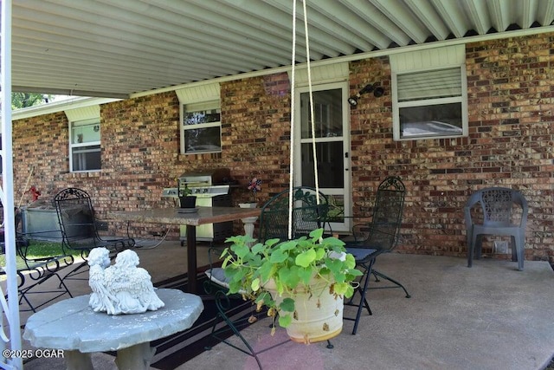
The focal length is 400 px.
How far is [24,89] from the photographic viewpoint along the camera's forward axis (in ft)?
21.7

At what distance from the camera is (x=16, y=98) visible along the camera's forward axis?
19.4m

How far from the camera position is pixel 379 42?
16.4 ft

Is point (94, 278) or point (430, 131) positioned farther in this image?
point (430, 131)

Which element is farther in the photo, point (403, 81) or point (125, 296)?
point (403, 81)

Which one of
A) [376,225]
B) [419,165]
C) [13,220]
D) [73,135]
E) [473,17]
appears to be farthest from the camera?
[73,135]

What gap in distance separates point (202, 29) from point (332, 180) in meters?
2.80

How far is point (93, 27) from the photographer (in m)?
4.20

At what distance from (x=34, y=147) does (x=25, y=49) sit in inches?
217

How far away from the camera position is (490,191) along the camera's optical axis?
474 cm

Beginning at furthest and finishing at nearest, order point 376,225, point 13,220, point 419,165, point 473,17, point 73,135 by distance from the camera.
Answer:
point 73,135 → point 419,165 → point 473,17 → point 376,225 → point 13,220

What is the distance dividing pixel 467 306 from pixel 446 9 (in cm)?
285

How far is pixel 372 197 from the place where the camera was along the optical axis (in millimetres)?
5473

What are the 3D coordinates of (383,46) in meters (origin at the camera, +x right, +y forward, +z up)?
(1.37, 5.16, 1.79)

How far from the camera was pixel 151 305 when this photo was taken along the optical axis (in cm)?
181

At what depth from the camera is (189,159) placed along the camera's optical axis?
23.4ft

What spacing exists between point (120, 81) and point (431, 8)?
488 cm

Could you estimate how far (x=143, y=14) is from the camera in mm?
3951

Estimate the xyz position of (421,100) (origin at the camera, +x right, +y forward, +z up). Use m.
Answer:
(1.93, 5.30, 1.11)

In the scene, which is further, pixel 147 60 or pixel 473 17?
pixel 147 60

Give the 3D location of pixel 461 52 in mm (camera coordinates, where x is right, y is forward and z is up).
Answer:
(2299, 4969, 1647)

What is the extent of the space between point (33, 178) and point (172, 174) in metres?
4.55

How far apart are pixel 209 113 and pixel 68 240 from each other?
3.61 m
